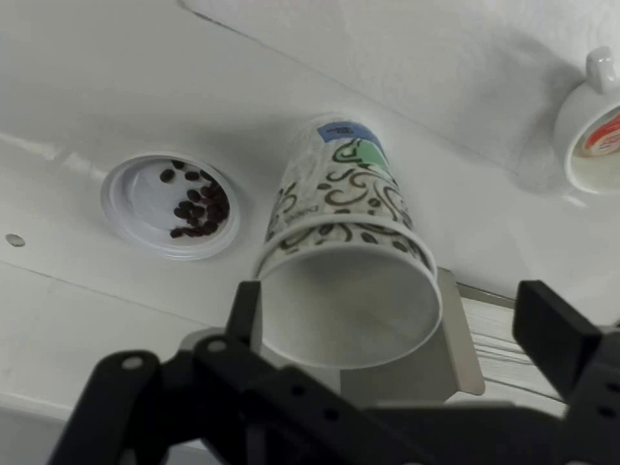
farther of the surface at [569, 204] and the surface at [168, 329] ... The surface at [168, 329]
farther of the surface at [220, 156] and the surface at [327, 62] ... The surface at [220, 156]
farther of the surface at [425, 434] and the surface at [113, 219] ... The surface at [113, 219]
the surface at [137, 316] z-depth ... 41.7 cm
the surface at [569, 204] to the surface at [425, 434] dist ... 29.9 cm
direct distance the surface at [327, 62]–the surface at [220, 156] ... 9.5 cm
